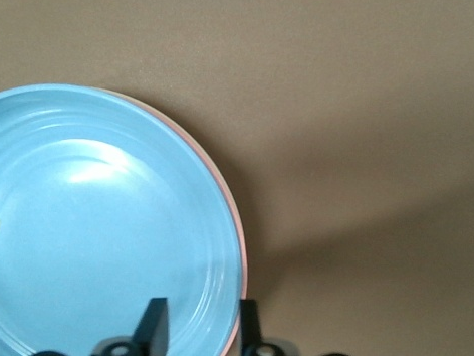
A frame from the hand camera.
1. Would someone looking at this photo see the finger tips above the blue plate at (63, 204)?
no
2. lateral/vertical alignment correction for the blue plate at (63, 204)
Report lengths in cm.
8.7 cm to the left; 3.8 cm up
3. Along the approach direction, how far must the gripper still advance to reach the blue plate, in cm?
7.2 cm
